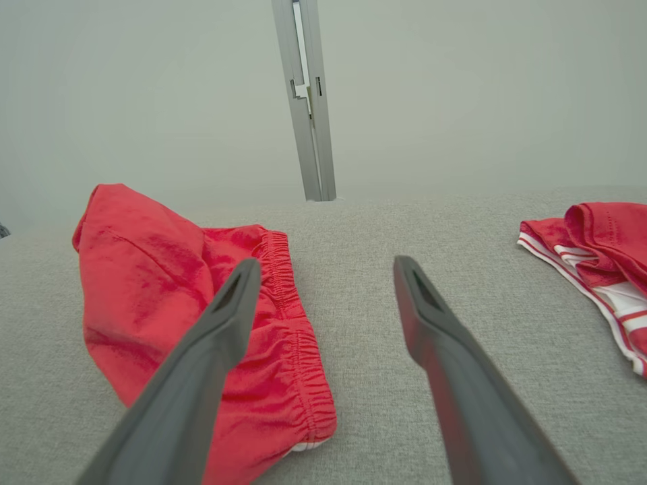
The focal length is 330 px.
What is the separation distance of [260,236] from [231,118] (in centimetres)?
52.7

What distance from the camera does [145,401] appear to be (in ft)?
0.199

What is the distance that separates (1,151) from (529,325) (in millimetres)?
1193

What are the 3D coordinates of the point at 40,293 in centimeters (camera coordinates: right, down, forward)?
(-30.3, 5.5, 34.0)

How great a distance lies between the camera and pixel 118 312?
0.638ft

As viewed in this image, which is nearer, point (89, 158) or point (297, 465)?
point (297, 465)

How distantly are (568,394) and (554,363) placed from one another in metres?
0.021

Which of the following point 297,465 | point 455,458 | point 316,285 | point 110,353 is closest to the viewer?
point 455,458

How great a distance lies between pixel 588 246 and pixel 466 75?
477mm

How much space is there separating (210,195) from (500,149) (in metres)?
0.659

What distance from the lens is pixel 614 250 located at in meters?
0.248

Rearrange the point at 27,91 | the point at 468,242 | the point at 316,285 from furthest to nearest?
1. the point at 27,91
2. the point at 468,242
3. the point at 316,285

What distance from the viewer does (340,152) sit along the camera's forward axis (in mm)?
729

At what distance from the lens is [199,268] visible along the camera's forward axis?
0.248 metres

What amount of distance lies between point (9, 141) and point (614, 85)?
4.448 feet

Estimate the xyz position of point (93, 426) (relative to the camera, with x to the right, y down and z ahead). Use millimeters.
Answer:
(-149, 120, 207)

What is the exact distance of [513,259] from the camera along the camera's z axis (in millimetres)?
299

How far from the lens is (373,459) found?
6.96 inches

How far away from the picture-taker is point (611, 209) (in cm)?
26.8

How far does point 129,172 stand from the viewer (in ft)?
2.669

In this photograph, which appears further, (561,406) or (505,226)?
(505,226)

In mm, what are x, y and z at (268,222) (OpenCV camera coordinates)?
(-70, -25, 420)

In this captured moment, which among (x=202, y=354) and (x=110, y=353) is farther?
(x=110, y=353)
